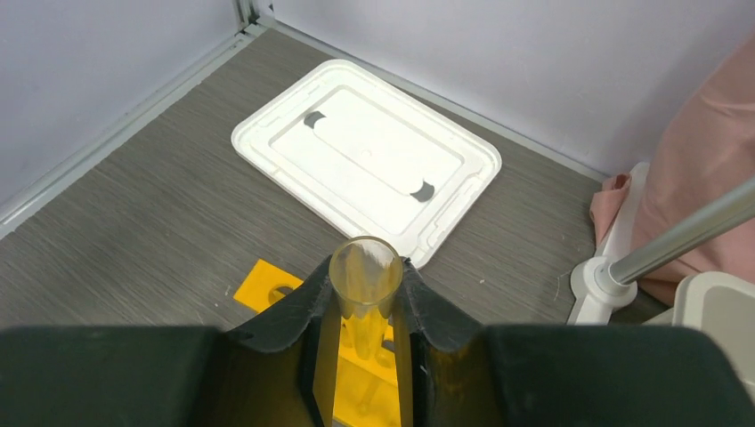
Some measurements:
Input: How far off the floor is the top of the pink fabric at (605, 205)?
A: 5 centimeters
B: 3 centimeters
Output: A: 5 centimeters
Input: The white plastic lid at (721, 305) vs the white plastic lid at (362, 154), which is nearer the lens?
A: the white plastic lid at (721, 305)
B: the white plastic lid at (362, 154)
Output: A: the white plastic lid at (721, 305)
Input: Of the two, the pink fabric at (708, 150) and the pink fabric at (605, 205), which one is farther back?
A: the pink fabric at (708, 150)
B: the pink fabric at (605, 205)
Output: B: the pink fabric at (605, 205)
